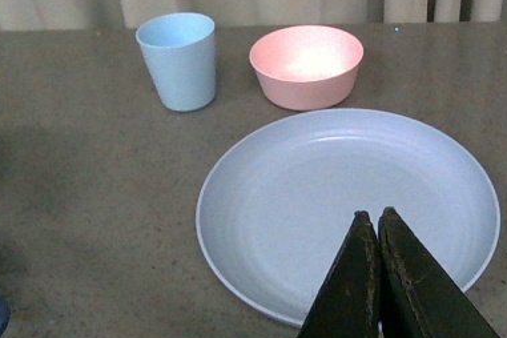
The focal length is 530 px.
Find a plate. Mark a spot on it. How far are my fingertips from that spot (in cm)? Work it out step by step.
Where the fingertips would meet: at (373, 223), depth ≈ 10.0 cm
Plate: at (280, 201), depth ≈ 41.7 cm
Ahead = object depth − fingertip depth = 41.7 − 10.0 = 31.7 cm
Right of the fingertips ≈ -4.8 cm
Down from the fingertips ≈ 5.4 cm
Total distance = √(ahead² + right² + down²) = √(31.7² + (-4.8)² + 5.4²) = 32.5 cm
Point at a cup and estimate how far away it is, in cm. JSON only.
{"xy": [181, 68], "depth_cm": 50.1}
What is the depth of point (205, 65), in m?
0.516
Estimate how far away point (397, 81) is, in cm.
57.8
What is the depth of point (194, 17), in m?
0.542
